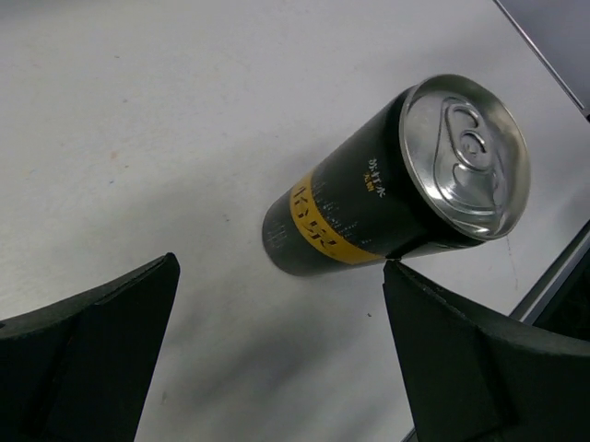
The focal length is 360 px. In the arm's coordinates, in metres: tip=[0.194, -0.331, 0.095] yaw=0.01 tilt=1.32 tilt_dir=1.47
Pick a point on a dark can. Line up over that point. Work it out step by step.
Dark can: at (430, 179)
Going straight down, the gripper lands at: (234, 302)
Gap right in the image: about 0.023 m
Gap up in the image: about 0.010 m
Image right, in the arm's axes = (cos(yaw), sin(yaw)) = (cos(0.01), sin(0.01)) = (1.000, 0.010)
Image up, in the arm's axes = (-sin(yaw), cos(yaw)) = (-0.010, 1.000)
Move = gap right * image right + gap up * image up = 0.023 * (1.000, 0.010) + 0.010 * (-0.010, 1.000) = (0.023, 0.010) m
New position = tip + move = (0.194, -0.331) + (0.023, 0.010) = (0.217, -0.321) m
Distance to move = sqrt(0.023^2 + 0.010^2) = 0.025 m
Lined up already (within 0.02 m)? 0.025 >= 0.02, so no
